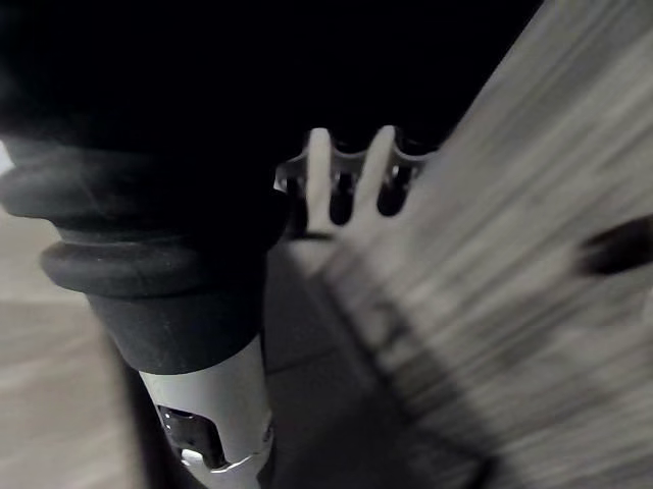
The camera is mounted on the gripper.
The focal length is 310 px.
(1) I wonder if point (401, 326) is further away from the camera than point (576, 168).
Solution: Yes.
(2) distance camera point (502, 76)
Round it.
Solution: 55 centimeters.
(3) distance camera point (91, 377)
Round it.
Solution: 33 centimeters.
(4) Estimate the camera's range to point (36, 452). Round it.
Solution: 28 centimeters.
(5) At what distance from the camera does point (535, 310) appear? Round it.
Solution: 56 centimeters.
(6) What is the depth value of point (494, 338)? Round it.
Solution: 61 centimeters.
